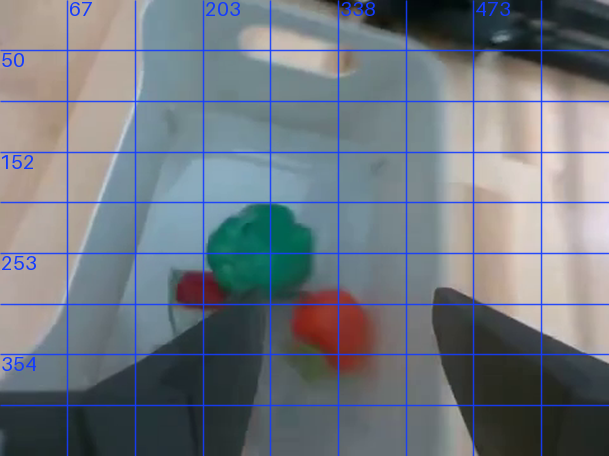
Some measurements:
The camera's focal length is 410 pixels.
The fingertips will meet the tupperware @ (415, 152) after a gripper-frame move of 1.5 in to the right, 0.8 in up and 4.3 in forward.
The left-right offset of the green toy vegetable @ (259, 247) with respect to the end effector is 1.4 in to the left.
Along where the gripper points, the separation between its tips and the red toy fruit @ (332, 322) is 2.3 in.
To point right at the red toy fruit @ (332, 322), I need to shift 0.2 in to the left and 1.8 in down.
